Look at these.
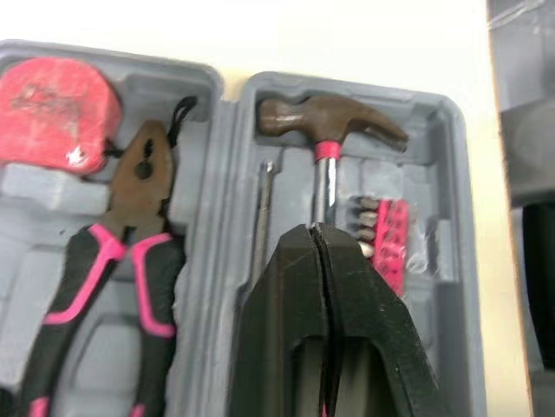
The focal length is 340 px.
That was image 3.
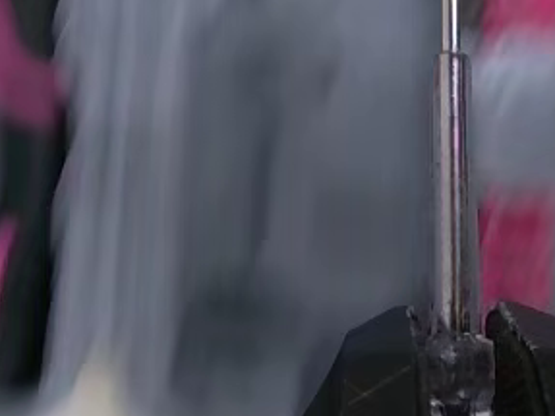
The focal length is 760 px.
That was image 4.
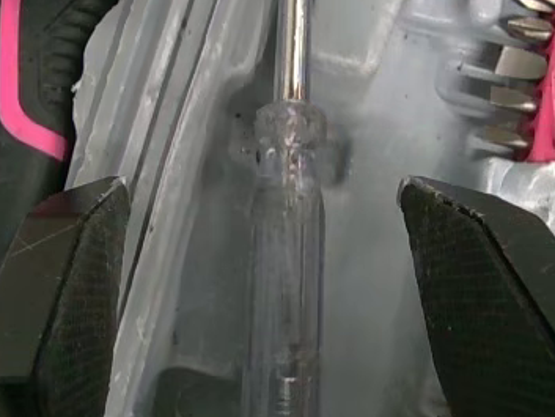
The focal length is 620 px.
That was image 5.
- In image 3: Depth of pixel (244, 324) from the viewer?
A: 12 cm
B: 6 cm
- B
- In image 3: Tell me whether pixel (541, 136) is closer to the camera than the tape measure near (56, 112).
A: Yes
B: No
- B
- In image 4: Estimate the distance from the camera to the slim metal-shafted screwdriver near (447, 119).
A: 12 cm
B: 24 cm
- A
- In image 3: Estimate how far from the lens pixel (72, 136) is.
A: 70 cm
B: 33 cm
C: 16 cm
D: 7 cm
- C
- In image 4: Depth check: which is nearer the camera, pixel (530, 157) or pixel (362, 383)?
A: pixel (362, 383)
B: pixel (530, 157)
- A
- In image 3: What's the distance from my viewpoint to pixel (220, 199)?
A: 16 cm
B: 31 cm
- A
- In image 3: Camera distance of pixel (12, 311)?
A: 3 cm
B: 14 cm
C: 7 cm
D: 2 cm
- B
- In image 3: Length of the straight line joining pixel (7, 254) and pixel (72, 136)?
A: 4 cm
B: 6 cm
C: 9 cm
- B
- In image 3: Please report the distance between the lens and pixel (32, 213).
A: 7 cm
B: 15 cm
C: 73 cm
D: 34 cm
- B
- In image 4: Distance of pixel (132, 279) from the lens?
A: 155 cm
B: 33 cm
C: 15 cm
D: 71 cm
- C
